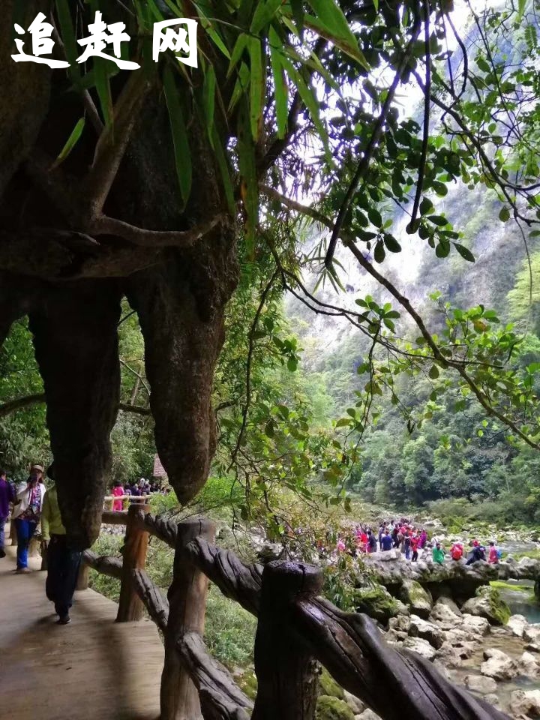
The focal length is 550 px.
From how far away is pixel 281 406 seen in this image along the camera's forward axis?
93.0 inches

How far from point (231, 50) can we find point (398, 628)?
30.7 ft

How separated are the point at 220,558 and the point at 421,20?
1.48m

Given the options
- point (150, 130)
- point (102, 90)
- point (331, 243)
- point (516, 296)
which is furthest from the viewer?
point (516, 296)

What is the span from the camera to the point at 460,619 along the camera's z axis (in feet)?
32.5

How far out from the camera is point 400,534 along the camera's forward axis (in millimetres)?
14555

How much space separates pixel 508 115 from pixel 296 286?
3.49 ft

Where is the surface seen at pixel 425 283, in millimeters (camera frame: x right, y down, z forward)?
(9731, -4807, 34156)

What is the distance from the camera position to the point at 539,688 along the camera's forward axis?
725 cm

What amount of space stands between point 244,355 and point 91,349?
1176mm

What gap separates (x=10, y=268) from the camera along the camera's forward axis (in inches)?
58.4

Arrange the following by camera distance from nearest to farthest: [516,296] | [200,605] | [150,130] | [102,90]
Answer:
[102,90]
[150,130]
[200,605]
[516,296]

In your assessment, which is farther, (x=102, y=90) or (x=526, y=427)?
(x=526, y=427)

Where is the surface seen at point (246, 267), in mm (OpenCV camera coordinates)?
(-124, -488, 2877)

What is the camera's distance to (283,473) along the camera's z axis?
9.64ft

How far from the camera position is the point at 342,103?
1185mm

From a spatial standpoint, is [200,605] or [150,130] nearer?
[150,130]

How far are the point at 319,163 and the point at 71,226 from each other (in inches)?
50.3

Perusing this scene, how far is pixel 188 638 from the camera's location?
2.05m

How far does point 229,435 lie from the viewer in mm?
3020

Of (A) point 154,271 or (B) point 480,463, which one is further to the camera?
(B) point 480,463

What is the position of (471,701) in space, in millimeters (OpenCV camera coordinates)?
(249, 423, 676)

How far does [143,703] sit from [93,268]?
1796mm
